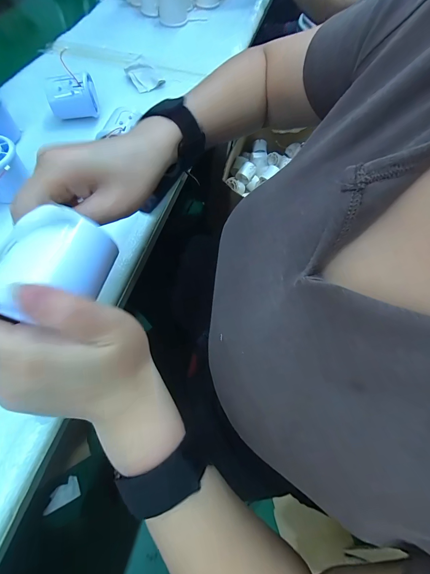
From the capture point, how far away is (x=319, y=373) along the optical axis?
0.142 metres

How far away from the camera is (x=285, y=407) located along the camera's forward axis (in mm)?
153

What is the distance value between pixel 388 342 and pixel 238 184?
2.797ft

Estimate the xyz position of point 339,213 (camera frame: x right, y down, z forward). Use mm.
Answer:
(61, -39, 140)

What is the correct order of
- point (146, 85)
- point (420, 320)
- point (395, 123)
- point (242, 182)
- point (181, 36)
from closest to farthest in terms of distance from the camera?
point (420, 320) → point (395, 123) → point (146, 85) → point (181, 36) → point (242, 182)

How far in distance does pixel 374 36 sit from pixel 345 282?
0.146 metres

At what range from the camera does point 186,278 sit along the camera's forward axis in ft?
1.761

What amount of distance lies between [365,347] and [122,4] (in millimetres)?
783

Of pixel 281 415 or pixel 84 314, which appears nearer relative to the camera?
pixel 84 314

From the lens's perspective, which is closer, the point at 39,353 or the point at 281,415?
the point at 39,353

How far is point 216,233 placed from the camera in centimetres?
51.9

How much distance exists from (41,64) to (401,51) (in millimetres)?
537

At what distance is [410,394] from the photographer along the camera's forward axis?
0.118 meters

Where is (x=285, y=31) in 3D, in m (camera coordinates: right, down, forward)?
(0.266, -0.994, 0.965)

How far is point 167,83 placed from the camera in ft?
1.303

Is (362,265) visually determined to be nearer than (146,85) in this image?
Yes

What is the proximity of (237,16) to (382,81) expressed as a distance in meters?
0.596

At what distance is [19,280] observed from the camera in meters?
0.130

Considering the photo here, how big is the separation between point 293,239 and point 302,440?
104mm

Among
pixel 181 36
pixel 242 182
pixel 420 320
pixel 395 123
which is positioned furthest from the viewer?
pixel 242 182

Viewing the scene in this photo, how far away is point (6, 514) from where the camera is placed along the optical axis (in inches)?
8.48

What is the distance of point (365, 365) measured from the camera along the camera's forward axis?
12.9 centimetres

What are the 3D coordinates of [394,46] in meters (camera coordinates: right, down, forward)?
(0.096, -0.131, 0.142)
